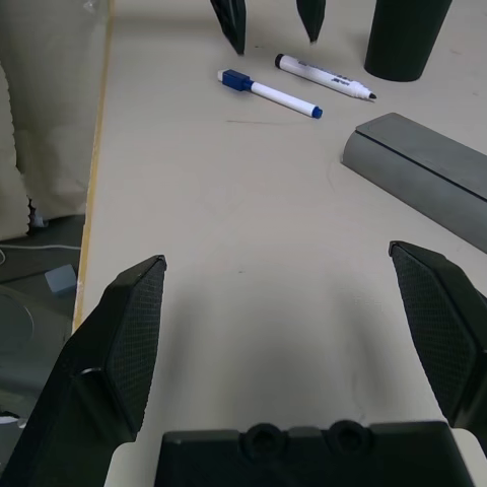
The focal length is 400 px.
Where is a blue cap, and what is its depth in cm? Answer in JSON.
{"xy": [234, 80], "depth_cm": 35.0}
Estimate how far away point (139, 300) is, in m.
0.10
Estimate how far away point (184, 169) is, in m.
0.27
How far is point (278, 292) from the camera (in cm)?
20.7
